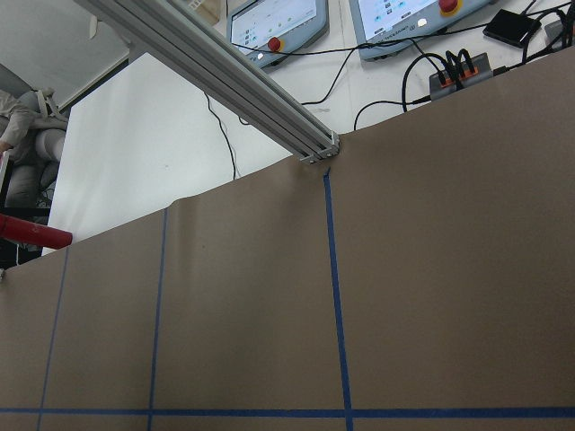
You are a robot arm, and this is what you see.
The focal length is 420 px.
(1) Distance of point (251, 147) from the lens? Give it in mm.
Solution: About 943 millimetres from the camera.
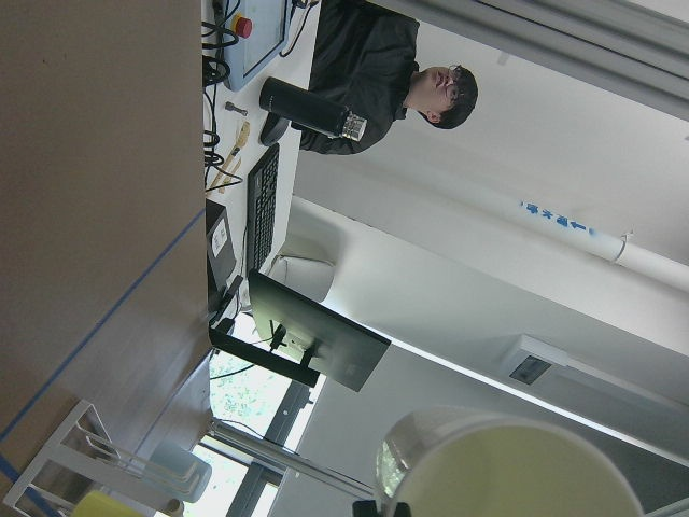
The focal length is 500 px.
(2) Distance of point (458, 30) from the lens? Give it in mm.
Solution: About 426 millimetres from the camera.
